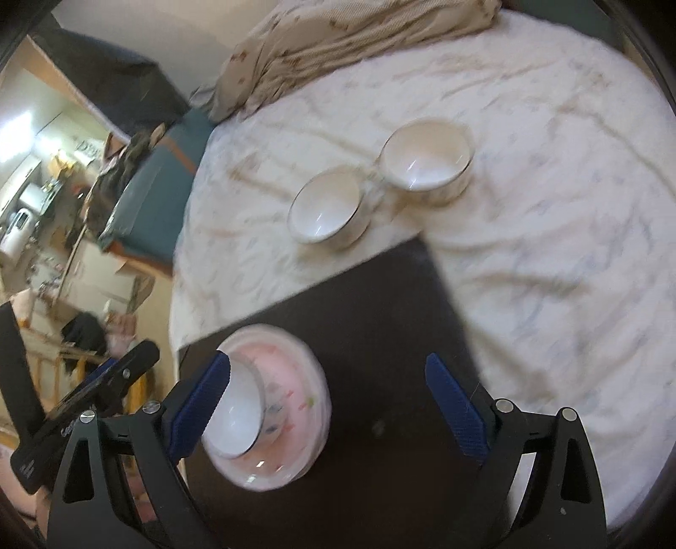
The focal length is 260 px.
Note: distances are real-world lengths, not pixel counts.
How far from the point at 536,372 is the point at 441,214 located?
0.200 meters

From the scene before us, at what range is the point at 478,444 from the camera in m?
0.057

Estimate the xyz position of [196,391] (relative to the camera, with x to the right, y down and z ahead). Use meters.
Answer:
(-0.048, 0.040, 0.080)

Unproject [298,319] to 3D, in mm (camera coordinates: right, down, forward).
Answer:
(-38, 51, 338)

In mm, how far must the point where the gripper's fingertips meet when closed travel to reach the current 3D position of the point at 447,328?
159

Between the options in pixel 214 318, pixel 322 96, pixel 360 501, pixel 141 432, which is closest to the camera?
pixel 141 432

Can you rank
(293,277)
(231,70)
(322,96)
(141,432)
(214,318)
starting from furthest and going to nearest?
(231,70), (322,96), (214,318), (293,277), (141,432)

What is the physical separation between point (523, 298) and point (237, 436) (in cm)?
30.1

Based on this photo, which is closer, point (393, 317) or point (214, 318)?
point (393, 317)

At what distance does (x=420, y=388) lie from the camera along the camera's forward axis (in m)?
0.226

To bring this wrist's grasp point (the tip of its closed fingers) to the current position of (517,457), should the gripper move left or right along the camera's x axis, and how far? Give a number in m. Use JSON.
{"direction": "right", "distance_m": 0.050}

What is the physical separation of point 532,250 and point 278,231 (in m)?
0.374

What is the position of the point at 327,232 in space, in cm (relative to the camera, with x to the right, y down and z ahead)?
(0.0, -7.0, 36.9)

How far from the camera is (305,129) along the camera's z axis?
0.527 meters

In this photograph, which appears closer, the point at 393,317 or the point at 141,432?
the point at 141,432

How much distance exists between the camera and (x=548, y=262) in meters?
0.176

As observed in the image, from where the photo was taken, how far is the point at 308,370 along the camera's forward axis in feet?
0.832

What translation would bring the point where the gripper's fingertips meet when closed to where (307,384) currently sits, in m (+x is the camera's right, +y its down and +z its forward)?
(-0.022, 0.070, 0.125)

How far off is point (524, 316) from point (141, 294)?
269.0cm

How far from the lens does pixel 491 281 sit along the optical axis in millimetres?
215

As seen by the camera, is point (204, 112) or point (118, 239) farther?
point (204, 112)

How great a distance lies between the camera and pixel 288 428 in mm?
258

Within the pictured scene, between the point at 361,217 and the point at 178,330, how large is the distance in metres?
0.434

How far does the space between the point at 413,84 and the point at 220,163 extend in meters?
0.616

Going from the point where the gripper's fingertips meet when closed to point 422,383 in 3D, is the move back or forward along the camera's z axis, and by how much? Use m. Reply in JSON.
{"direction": "forward", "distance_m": 0.098}

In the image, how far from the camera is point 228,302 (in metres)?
0.431

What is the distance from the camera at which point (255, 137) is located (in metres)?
0.682
